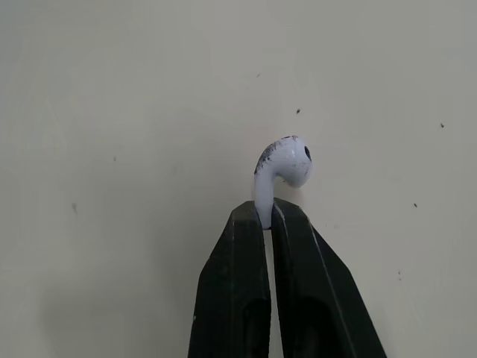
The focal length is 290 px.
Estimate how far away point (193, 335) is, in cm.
5.6
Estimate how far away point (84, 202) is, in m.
0.102
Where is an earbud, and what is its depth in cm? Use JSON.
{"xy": [287, 159], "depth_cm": 8.5}
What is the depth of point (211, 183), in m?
0.110
